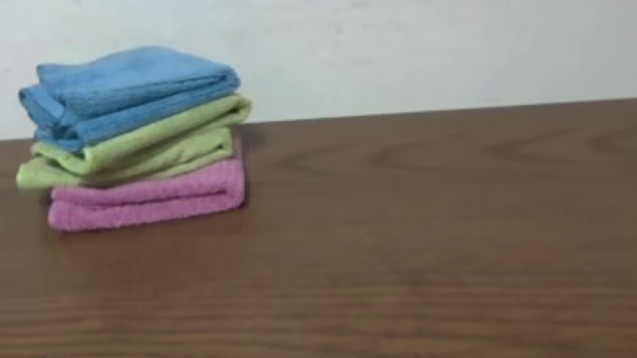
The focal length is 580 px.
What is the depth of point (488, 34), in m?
0.623
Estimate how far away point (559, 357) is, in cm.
31.9
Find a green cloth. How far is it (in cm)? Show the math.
Location: (175, 145)
Opposite edges: (16, 180), (227, 129)
Apparent size = sqrt((227 - 16)^2 + (180 - 129)^2) = 217 px
Real size: about 17.8 cm
Distance from the camera = focal length * real size / apparent size = 580 * 17.8 / 217 = 47.6 cm
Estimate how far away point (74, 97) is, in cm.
42.7
